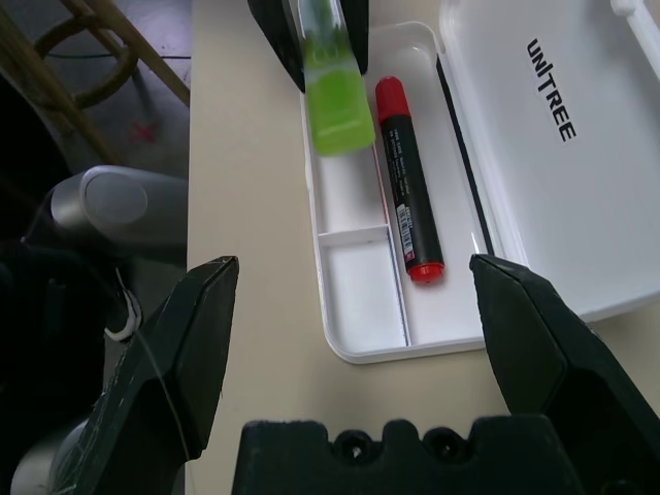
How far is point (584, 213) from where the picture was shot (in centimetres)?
15.2

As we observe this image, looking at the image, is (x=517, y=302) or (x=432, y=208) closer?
(x=517, y=302)

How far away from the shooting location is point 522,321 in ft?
0.300

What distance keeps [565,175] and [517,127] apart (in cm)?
4.0

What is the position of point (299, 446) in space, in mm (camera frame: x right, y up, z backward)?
(-4, -29, -59)

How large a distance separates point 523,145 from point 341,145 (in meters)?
0.084

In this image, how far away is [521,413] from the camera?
89 mm

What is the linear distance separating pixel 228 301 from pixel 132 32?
1123 mm

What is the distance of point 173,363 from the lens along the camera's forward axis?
78 millimetres

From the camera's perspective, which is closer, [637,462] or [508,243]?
[637,462]

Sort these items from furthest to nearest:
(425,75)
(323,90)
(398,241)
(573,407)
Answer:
1. (425,75)
2. (398,241)
3. (323,90)
4. (573,407)

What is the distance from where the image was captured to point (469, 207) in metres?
0.210

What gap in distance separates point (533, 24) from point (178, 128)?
3.927 ft

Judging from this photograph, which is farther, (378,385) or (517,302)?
(378,385)

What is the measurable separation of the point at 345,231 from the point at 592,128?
11.1cm

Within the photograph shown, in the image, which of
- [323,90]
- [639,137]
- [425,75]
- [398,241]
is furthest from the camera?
[425,75]

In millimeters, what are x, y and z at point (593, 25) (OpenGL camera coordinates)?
(100, 82, -149)

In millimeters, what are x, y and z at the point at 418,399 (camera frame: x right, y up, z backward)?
(43, -70, -184)

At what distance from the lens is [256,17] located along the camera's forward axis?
18.5 cm

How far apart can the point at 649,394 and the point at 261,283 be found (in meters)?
0.183

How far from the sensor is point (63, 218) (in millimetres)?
370

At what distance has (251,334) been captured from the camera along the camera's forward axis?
0.671 feet

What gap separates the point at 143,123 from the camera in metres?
1.246
